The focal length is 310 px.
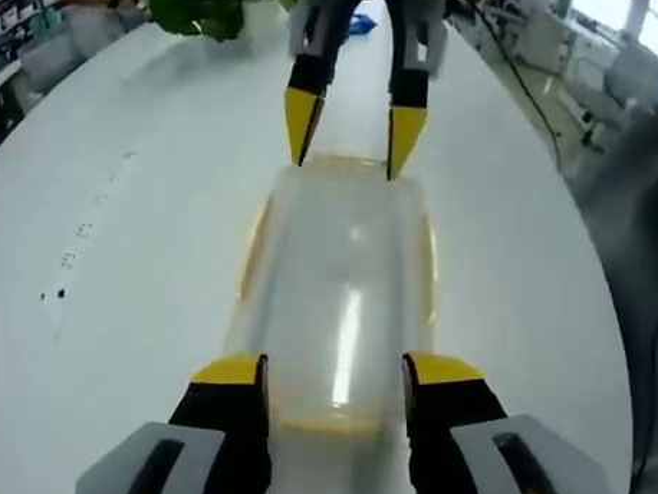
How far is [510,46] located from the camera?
2.474 meters

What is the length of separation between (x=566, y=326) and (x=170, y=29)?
31.03 inches

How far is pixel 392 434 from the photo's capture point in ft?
0.596

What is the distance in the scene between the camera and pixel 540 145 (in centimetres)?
36.5

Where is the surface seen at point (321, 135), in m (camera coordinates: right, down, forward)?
(-0.010, -0.134, 0.352)

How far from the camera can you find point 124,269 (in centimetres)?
24.5

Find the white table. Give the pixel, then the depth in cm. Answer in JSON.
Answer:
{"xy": [82, 299], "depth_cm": 22.3}

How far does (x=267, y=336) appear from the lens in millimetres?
222

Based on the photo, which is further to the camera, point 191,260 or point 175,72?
point 175,72

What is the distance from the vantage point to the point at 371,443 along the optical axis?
179 millimetres

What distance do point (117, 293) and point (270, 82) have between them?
0.385 metres

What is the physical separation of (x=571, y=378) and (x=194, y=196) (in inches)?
16.24

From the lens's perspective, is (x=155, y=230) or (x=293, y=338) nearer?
(x=293, y=338)

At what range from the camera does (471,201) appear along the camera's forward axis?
29.9cm

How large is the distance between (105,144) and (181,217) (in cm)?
24.0

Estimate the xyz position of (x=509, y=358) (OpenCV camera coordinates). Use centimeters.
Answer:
(14.7, 9.7, 20.8)

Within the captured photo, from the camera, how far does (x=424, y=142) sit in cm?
35.0

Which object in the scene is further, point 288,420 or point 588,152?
point 588,152

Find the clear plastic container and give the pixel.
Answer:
(341, 306)
